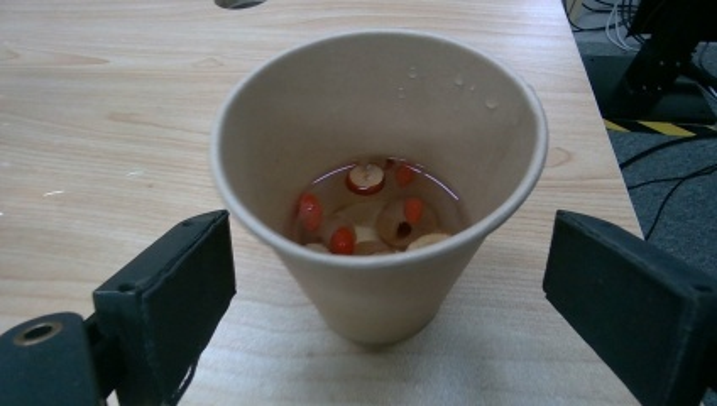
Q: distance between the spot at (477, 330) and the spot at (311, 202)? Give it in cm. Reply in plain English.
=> The 3D distance between the spot at (477, 330) and the spot at (311, 202) comes to 7.7cm.
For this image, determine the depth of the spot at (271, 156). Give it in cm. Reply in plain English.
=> The spot at (271, 156) appears at a camera distance of 11.3cm.
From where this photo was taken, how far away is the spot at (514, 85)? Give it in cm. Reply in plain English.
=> In this image, the depth of the spot at (514, 85) is roughly 9.4cm.
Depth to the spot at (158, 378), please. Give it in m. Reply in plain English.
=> The spot at (158, 378) has a depth from the camera of 0.062m.
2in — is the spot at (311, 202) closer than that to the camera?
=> No
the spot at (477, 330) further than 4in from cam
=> Yes
